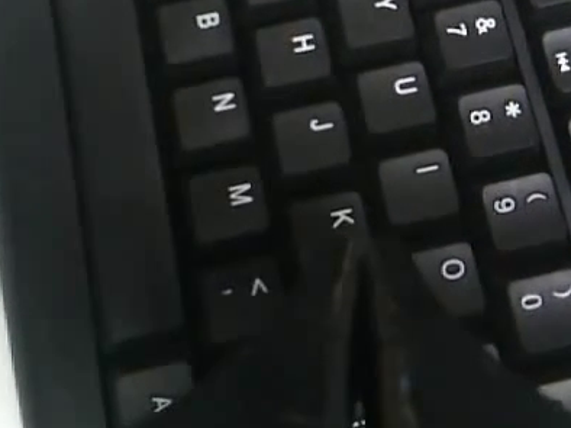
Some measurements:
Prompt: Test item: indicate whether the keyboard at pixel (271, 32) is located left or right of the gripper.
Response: left

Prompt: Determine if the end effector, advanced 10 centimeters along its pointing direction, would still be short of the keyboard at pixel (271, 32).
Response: no

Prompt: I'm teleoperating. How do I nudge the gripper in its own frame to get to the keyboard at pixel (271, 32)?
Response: left: 1.8 centimeters / up: 3.9 centimeters / forward: 5.0 centimeters

